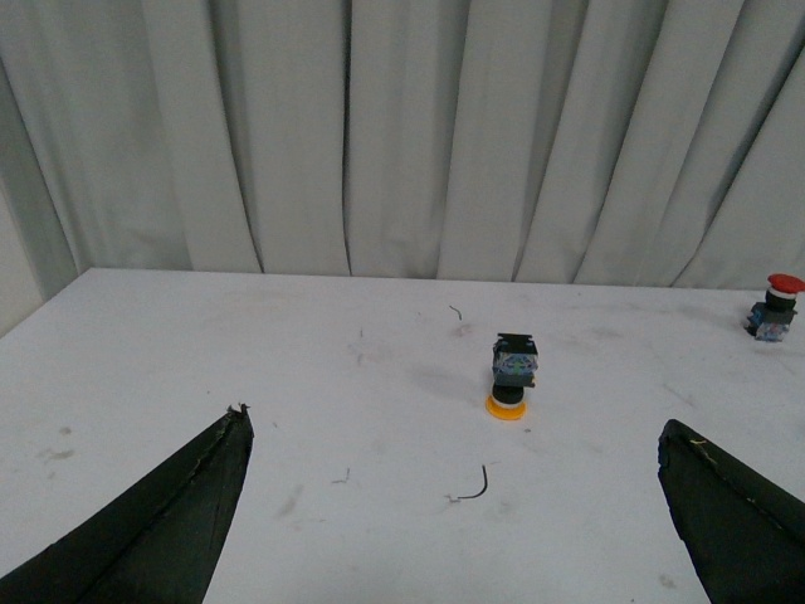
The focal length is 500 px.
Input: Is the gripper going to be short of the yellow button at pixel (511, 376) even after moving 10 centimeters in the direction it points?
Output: Yes
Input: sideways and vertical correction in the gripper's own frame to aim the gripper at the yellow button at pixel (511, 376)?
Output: Move the gripper 87 millimeters to the right and 205 millimeters down.
